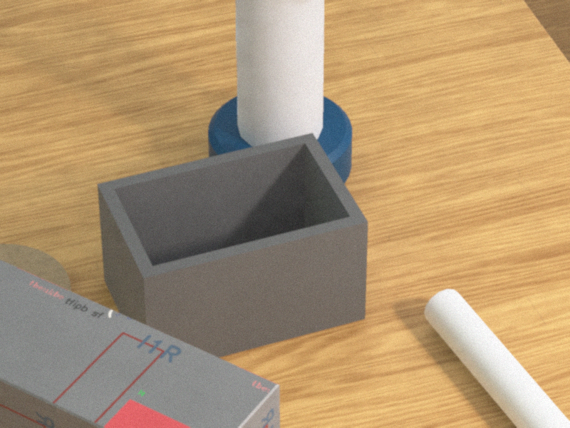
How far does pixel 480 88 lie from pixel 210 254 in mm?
323

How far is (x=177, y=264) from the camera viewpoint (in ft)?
4.200

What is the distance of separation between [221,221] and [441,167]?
17.2cm

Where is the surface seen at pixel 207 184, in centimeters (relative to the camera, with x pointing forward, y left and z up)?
(135.6, 4.7, 1.8)

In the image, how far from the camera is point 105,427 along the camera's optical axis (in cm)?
89.1

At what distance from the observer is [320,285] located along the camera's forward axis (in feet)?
4.354

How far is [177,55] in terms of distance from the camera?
156.3 cm

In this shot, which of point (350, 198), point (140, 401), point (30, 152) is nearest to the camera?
point (140, 401)

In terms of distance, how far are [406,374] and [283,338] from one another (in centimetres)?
7.9

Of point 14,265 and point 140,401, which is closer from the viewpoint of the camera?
point 140,401

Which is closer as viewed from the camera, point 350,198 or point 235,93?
point 350,198

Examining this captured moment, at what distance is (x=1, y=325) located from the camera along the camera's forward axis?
3.071 feet

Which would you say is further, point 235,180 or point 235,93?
point 235,93

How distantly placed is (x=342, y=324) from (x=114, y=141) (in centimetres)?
23.2

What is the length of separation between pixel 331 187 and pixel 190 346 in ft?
1.373

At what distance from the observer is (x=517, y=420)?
4.177 feet

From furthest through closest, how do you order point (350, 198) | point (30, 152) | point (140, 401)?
1. point (30, 152)
2. point (350, 198)
3. point (140, 401)

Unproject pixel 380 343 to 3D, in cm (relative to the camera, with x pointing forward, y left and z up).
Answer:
(134.3, -5.7, -7.8)

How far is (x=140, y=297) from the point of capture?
1292mm

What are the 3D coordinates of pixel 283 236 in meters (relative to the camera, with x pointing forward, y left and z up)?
(1.298, 0.001, -0.013)

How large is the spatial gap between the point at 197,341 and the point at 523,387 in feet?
0.637

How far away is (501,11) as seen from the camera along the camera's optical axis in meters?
1.603

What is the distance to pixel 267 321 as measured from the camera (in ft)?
4.362
